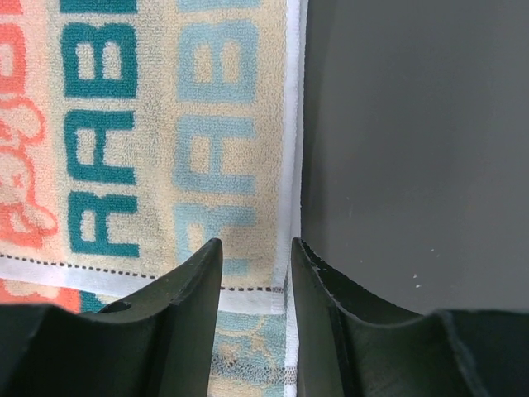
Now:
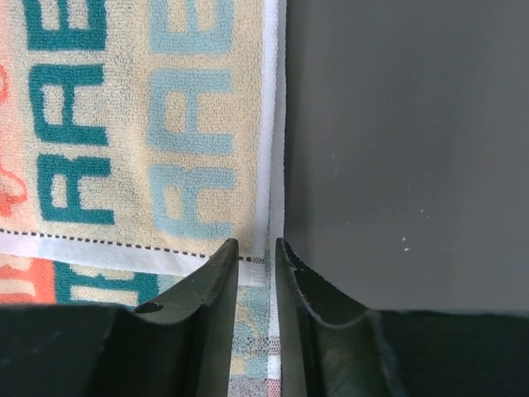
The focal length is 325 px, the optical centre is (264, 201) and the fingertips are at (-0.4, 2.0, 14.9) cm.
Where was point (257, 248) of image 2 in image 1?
[277, 278]
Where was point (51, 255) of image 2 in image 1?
[78, 285]
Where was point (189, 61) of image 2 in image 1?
[214, 109]
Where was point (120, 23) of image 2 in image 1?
[150, 74]
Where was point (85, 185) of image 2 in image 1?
[113, 221]
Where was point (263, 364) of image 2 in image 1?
[279, 393]
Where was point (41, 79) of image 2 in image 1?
[76, 123]
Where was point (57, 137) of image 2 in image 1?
[88, 176]
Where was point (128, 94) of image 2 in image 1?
[156, 139]
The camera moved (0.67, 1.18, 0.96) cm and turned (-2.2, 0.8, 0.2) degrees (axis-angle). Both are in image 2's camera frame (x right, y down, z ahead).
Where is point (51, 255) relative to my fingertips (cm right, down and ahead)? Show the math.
Same point in image 1: (78, 285)
Lens distortion: small
With the camera's turn undone = (78, 285) rotated by (2.2, -0.8, -0.2) degrees = (74, 273)
Parallax in x = 74 - 51 = 23 px
Pixels from centre = 74 - 264 = -190 px
Depth = (focal length * move right - pixels from centre * move ahead) / parallax = (325 * 0.67 - (-190) * 0.96) / 23 = (217.75 - (-182.4)) / 23 = 400.15 / 23 = 17.4 cm
Right of the camera ≈ -11.6 cm
Down from the camera ≈ 3.0 cm
From the fingertips = (right, down, depth) - fingertips = (-11.6, 3.0, 17.4) - (-0.4, 2.0, 14.9) = (-11.2, 1.0, 2.5) cm
Between the fingers? no
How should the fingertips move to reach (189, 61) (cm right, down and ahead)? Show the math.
Same point in image 1: (214, 109)
Lens distortion: small
With the camera's turn undone = (214, 109) rotated by (2.2, -0.8, -0.2) degrees = (208, 95)
Parallax in y = 95 - 61 = 34 px
Pixels from centre = 95 - 201 = -106 px
Depth = (focal length * move down - pixels from centre * move ahead) / parallax = (325 * 1.18 - (-106) * 0.96) / 34 = (383.5 - (-101.76)) / 34 = 485.26 / 34 = 14.3 cm
Right of the camera = (x - centre x) * depth / focal length = (189 - 264) * 14.3 / 325 = -3.3 cm
Down from the camera = (y - centre y) * depth / focal length = (61 - 201) * 14.3 / 325 = -6.2 cm
From the fingertips = (right, down, depth) - fingertips = (-3.3, -6.2, 14.3) - (-0.4, 2.0, 14.9) = (-2.9, -8.2, -0.6) cm
Between the fingers? no
